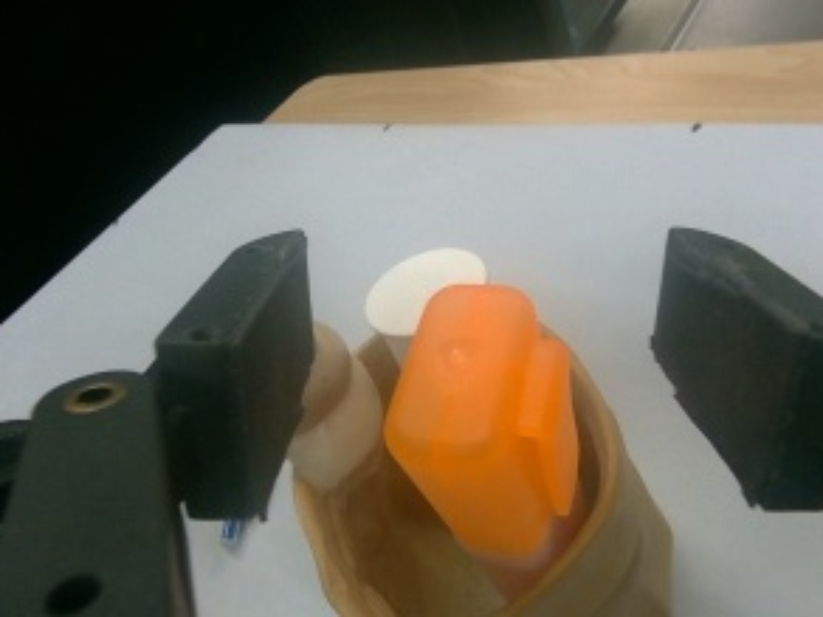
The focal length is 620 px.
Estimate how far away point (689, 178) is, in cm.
26.1
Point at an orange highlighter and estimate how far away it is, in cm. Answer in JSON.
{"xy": [480, 440], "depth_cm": 6.9}
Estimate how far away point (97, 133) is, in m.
0.771
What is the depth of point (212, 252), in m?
0.379
